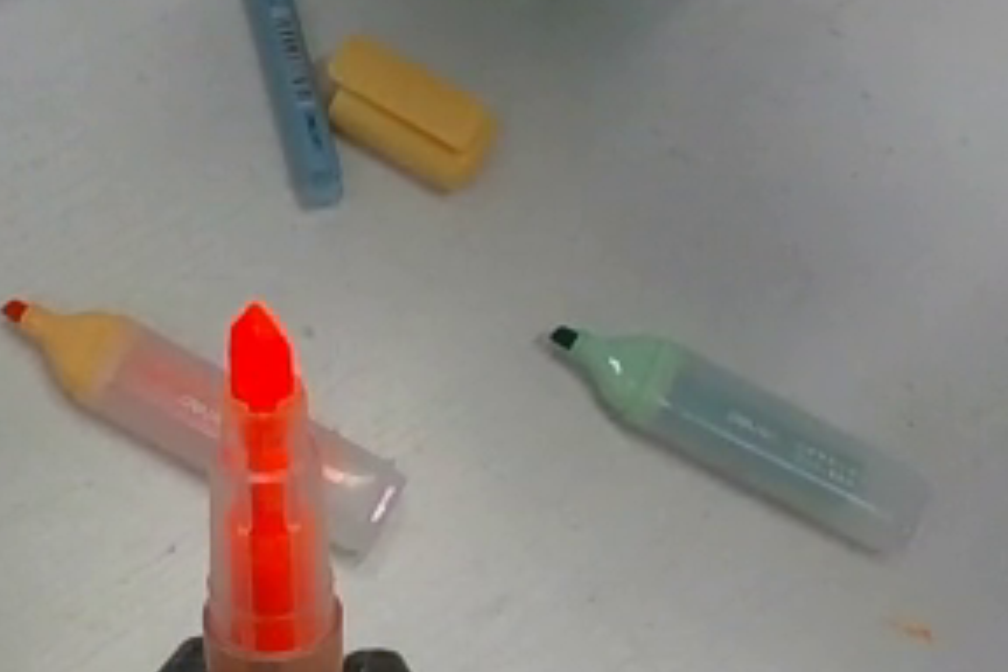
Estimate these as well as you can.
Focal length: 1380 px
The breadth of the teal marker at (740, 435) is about 24 millimetres.
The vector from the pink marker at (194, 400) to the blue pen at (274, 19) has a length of 107 millimetres.
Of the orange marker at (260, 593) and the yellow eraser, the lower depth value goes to the orange marker.
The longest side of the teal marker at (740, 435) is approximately 106 millimetres.
